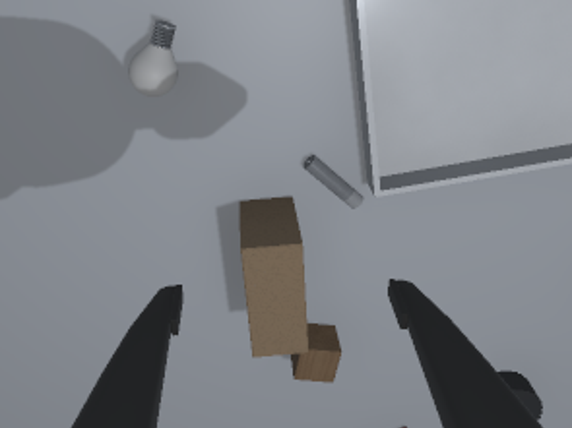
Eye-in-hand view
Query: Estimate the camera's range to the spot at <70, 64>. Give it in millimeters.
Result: It's 302 millimeters away.
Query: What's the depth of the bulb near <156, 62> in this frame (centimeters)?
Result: About 28.2 centimeters from the camera.
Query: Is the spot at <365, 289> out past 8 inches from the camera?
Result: Yes
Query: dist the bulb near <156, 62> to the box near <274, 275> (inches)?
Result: That's roughly 5.3 inches.
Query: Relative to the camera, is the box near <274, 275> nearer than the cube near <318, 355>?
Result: Yes
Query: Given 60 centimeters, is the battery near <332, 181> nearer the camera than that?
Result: Yes
